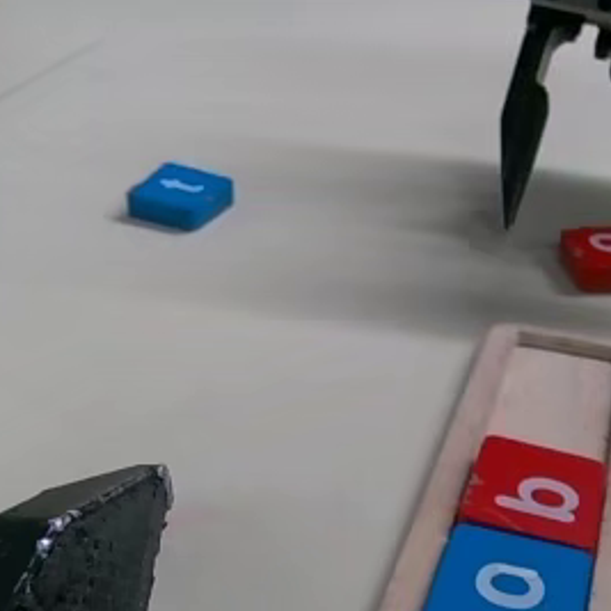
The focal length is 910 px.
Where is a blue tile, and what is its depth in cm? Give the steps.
Position in the image: (504, 589)
Endpoints: (437, 571), (586, 606)
Apparent size = sqrt((586 - 437)**2 + (606 - 571)**2) = 153 px
True size ~ 3.2 cm
Depth = focal length * true size / apparent size = 910 * 3.2 / 153 = 19.0 cm
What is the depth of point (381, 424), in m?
0.246
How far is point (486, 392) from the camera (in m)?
0.255
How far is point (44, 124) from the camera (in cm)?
40.6
